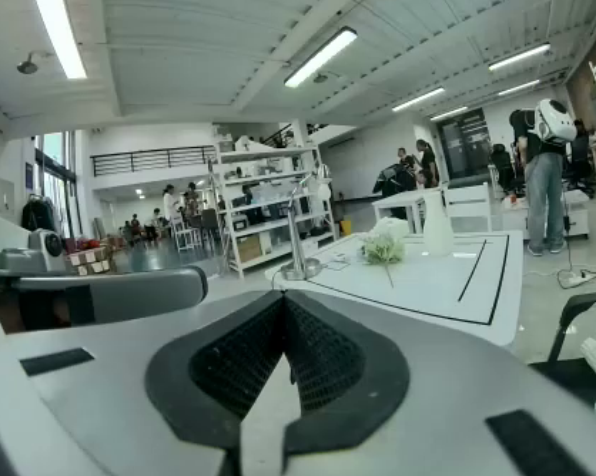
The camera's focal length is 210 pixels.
From the camera's viewpoint, is point (129, 14) closer in than point (417, 12)? Yes or no? Answer: Yes.
Depth check: is point (371, 43) in front of point (328, 93) from the camera's point of view? Yes or no? Answer: Yes.
Looking at this photo, what's the depth of point (318, 287) (feet)? Answer: 2.2 feet.
